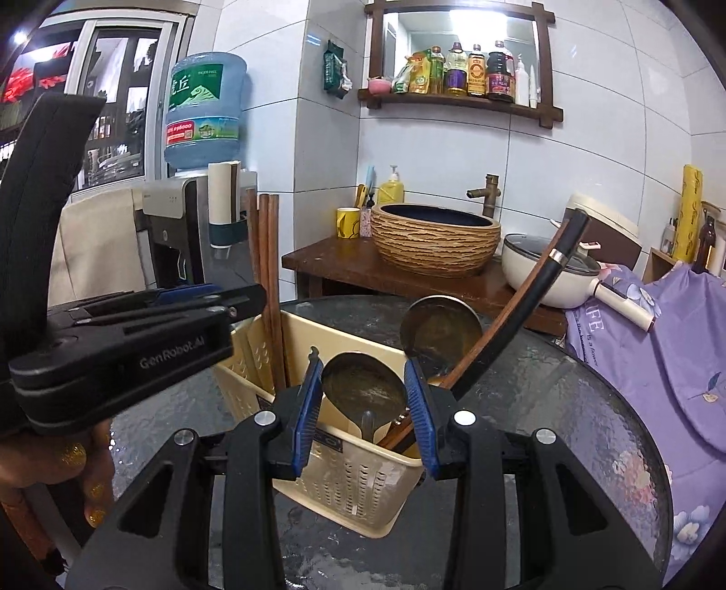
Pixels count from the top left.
deeper of the spot at pixel column 520, row 326 and the spot at pixel column 456, row 64: The spot at pixel column 456, row 64
deeper of the basket located at column 349, row 481 and the spot at pixel column 319, row 529: The spot at pixel column 319, row 529
deeper of the spot at pixel column 572, row 424 and the spot at pixel column 551, row 145: The spot at pixel column 551, row 145
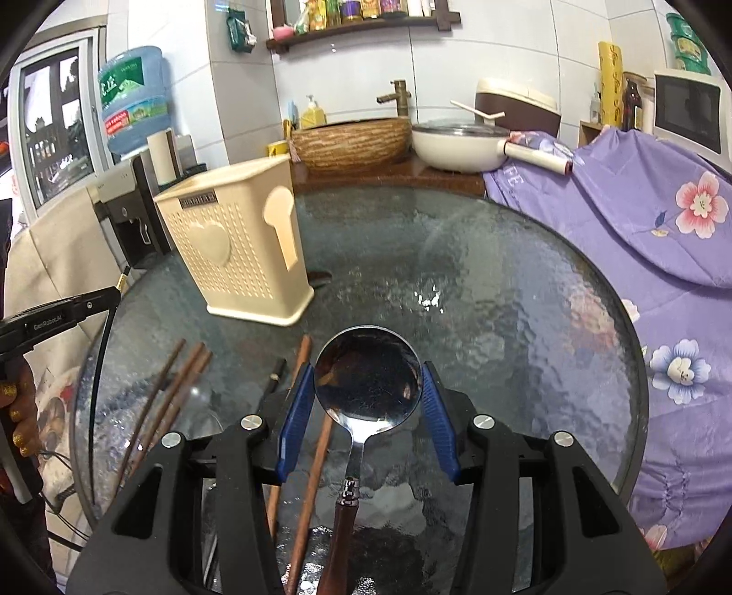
deeper of the spot at pixel column 385, row 199 and the metal spoon located at column 368, row 380: The spot at pixel column 385, row 199
deeper of the spot at pixel column 166, row 101 and the spot at pixel column 245, row 339: The spot at pixel column 166, row 101
deeper of the spot at pixel column 291, row 459 and the spot at pixel column 305, row 119: The spot at pixel column 305, row 119
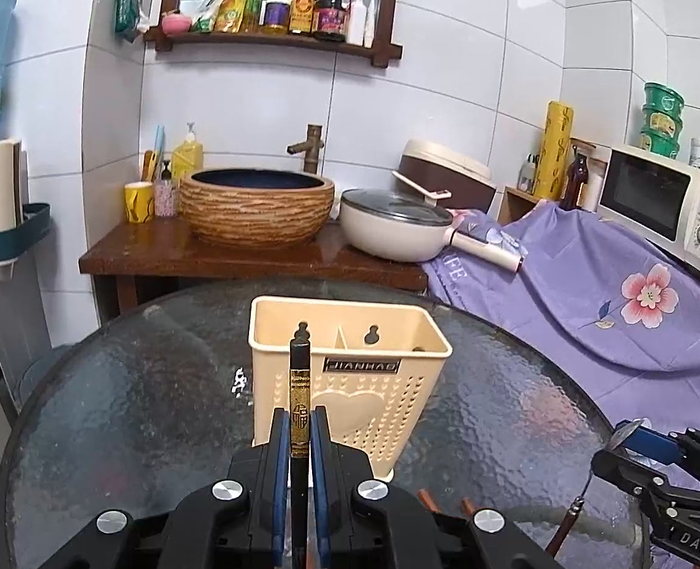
deeper of the white lidded pan located at column 394, row 224 and the spot at pixel column 267, row 92: The spot at pixel column 267, row 92
deeper of the wall shelf located at column 277, row 43 and the spot at pixel column 302, row 196: The wall shelf located at column 277, row 43
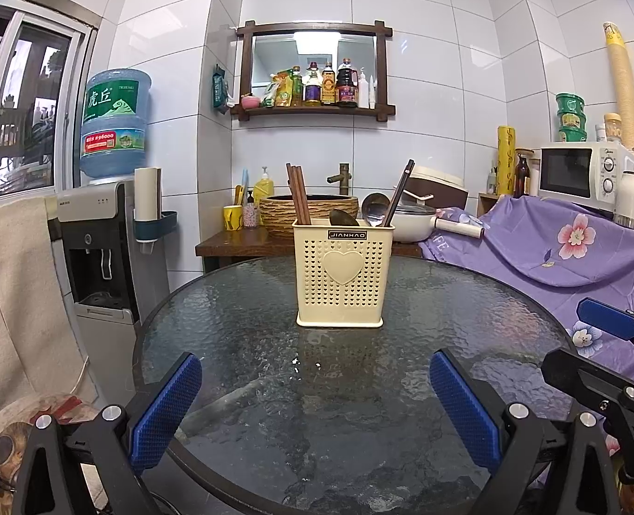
deeper of the woven-pattern basin located at column 277, row 217 and the metal ladle located at column 375, row 209: The woven-pattern basin
deeper of the white pot located at column 410, row 225 and the cream perforated utensil holder located at column 343, row 277: The white pot
